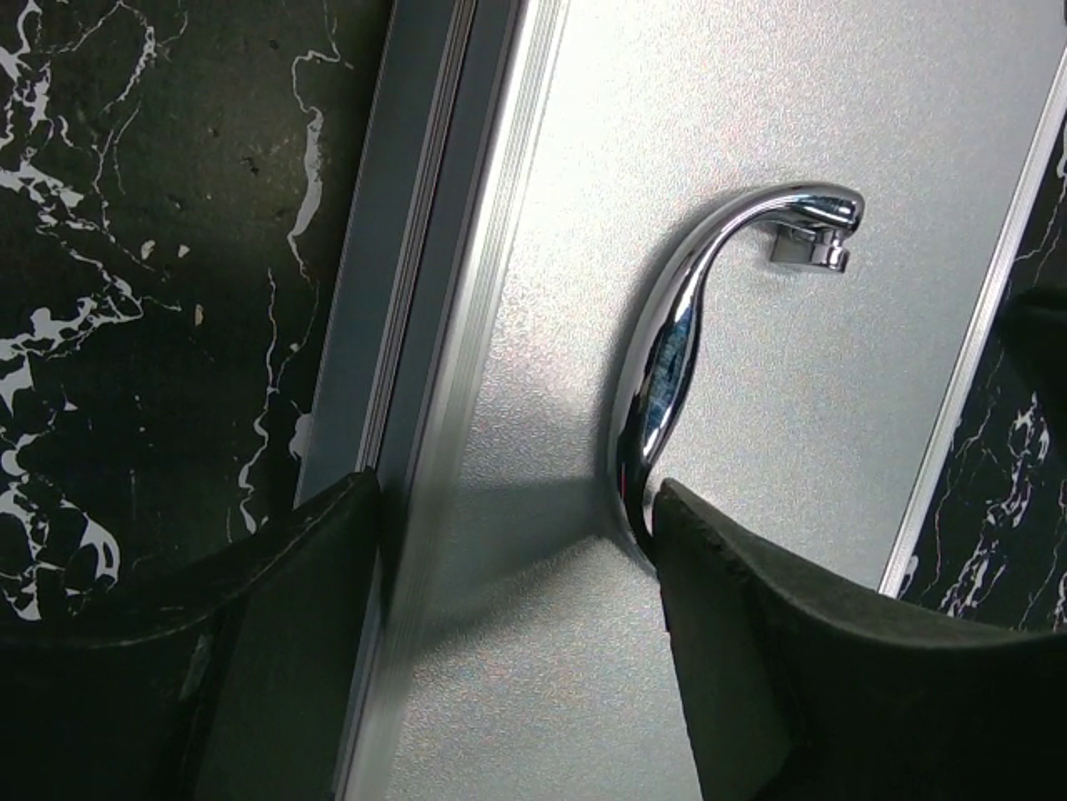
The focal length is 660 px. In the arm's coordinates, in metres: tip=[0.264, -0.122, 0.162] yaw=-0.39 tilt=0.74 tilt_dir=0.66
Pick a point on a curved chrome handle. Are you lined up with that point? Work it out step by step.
Curved chrome handle: pixel (817, 216)
Where the gripper would land, going straight down: (513, 488)
Gap right in the image ≈ 0.059 m
Gap up in the image ≈ 0.060 m
Image right, in the arm's axes = (cos(yaw), sin(yaw)) = (cos(-0.39), sin(-0.39)) = (0.925, -0.380)
Image up, in the arm's axes = (-sin(yaw), cos(yaw)) = (0.380, 0.925)
Move = gap right × image right + gap up × image up = 0.059 × (0.925, -0.380) + 0.060 × (0.380, 0.925) = (0.077, 0.033) m
Goal = tip + move = (0.264, -0.122) + (0.077, 0.033) = (0.341, -0.089) m
Distance to move = √(0.077² + 0.033²) = 0.084 m
Lined up (within 0.02 m)? 0.084 ≥ 0.02, so no
